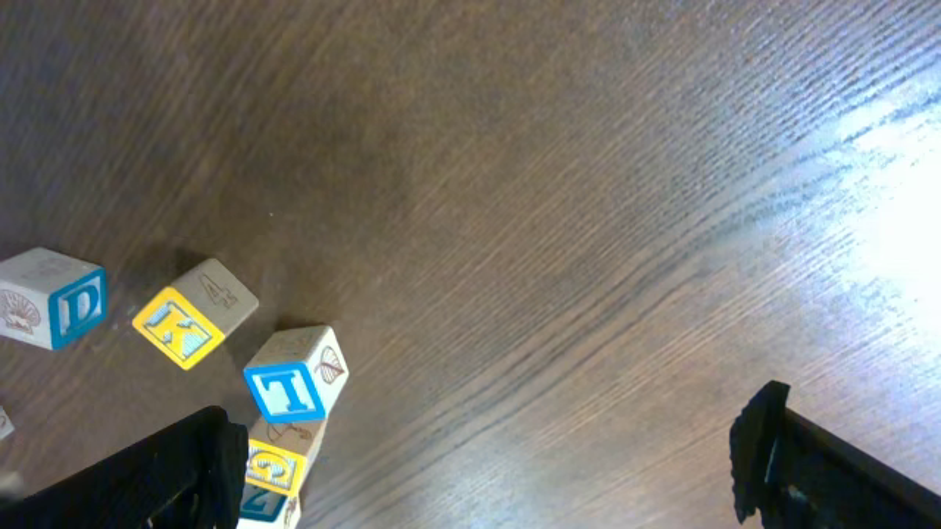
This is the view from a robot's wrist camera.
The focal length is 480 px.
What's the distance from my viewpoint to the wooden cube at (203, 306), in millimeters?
196 millimeters.
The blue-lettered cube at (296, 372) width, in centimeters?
4.4 centimeters.
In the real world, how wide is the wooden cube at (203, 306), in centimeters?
2.9 centimeters.
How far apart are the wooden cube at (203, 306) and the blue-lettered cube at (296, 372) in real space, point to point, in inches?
1.8 inches.
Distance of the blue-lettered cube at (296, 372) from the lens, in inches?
7.9 inches.
